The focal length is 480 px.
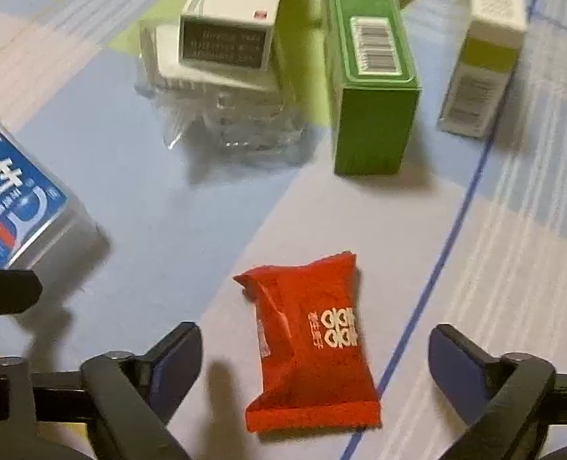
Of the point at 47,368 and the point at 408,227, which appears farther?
the point at 408,227

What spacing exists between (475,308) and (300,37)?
17.7cm

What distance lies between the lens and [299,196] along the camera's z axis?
0.718 feet

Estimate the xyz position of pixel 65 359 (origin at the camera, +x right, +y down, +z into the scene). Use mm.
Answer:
(-91, 54, 186)

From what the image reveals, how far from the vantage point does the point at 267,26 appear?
186 millimetres

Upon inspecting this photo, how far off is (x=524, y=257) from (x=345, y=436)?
0.112 m

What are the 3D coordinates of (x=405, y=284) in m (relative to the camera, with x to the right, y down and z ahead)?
(0.050, 0.023, 0.199)

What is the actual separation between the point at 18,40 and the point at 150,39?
135mm

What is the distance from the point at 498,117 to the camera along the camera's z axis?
239 millimetres

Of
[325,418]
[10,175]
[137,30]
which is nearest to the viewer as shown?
[325,418]

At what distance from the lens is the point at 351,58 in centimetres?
18.4

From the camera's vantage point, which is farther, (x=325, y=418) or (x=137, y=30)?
(x=137, y=30)

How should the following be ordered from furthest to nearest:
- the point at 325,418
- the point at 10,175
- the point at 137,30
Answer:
the point at 137,30
the point at 10,175
the point at 325,418

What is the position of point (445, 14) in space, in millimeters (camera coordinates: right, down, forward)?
(102, -138, 280)

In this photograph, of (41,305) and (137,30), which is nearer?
(41,305)

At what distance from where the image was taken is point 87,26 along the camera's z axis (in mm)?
279

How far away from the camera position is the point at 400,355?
7.31 inches

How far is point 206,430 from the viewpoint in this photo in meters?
0.174

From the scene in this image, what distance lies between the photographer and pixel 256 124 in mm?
209

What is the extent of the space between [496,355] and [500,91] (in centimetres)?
11.6

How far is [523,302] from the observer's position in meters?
0.194

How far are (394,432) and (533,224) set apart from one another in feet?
0.382

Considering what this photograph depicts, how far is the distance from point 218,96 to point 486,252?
0.135m
